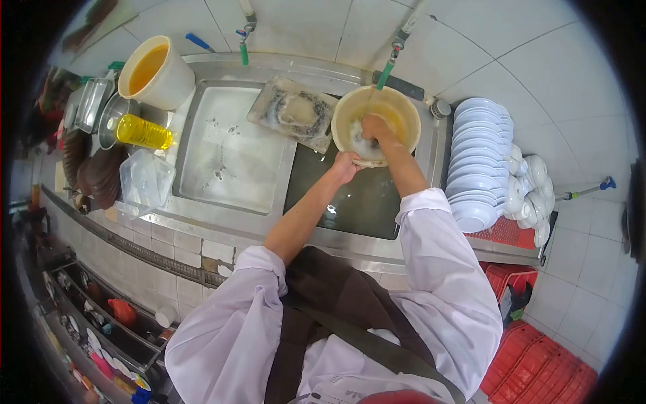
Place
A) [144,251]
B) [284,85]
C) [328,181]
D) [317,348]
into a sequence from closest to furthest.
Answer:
[317,348] → [328,181] → [284,85] → [144,251]

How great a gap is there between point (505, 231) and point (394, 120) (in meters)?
0.834

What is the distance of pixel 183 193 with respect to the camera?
2.193 feet

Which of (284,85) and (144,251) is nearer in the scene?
(284,85)

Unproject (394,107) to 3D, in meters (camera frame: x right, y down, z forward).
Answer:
(0.213, -0.329, 0.583)

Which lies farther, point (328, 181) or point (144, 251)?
point (144, 251)

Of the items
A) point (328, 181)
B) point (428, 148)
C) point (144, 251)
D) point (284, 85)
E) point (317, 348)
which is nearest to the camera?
point (317, 348)

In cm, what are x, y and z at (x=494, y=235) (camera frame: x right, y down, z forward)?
(81.6, 12.3, 76.6)

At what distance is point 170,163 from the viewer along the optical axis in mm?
590

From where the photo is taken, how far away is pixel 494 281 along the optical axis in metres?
1.014

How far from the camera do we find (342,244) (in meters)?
0.760

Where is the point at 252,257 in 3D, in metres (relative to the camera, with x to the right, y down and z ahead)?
(-0.135, 0.084, 0.348)

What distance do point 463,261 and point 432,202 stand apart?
0.137 meters

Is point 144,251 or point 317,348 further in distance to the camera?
point 144,251

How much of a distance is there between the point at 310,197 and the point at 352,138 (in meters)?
0.305

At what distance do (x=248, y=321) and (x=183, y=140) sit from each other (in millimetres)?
733

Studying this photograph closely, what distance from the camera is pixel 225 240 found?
0.640 m

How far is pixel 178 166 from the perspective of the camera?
0.612 metres

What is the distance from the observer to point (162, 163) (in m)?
0.578

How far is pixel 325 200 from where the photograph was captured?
51.4 centimetres

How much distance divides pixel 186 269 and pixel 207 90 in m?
1.627

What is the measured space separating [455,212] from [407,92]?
0.450 meters

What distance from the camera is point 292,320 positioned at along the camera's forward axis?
23.9 centimetres
